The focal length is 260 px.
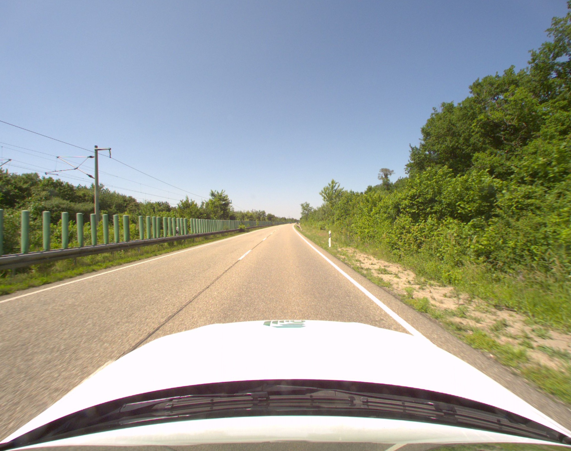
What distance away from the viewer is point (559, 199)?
5500 mm

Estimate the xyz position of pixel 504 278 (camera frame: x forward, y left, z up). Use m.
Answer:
(5.66, -4.71, -1.13)

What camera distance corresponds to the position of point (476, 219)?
811 centimetres

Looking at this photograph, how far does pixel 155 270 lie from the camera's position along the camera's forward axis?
8.24m

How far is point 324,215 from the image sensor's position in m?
40.6

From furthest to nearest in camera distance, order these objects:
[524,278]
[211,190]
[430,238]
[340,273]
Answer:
[211,190], [430,238], [340,273], [524,278]

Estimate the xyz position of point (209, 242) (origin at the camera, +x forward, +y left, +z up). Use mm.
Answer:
(20386, 6034, -1331)

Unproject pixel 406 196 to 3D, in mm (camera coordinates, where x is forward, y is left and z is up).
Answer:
(11793, -5471, 1313)

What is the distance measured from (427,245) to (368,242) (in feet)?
19.1

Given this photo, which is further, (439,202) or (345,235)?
(345,235)

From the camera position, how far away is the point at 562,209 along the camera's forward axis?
18.8 ft

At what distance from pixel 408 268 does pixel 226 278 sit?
254 inches

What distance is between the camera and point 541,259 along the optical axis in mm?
5579

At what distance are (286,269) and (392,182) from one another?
236ft

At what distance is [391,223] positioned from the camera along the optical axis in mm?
13572

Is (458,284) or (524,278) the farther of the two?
(458,284)

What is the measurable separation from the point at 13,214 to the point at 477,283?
1554 cm

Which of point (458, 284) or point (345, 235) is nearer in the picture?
point (458, 284)

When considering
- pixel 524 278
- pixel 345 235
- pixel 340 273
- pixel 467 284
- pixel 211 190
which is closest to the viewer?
pixel 524 278

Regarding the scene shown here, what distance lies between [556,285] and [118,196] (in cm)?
7622

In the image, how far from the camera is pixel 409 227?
39.7ft

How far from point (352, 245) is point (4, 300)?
16.1 meters

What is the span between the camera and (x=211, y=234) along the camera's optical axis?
87.1 feet
